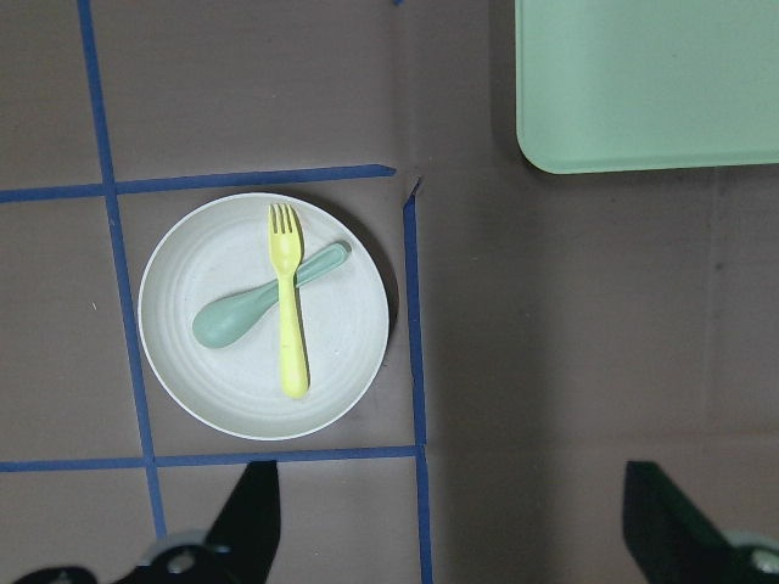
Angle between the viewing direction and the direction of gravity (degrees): 10
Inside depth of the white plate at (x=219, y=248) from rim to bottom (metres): 0.019
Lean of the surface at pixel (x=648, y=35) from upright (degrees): 88
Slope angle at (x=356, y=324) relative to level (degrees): 5
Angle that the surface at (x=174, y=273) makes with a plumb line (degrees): 61
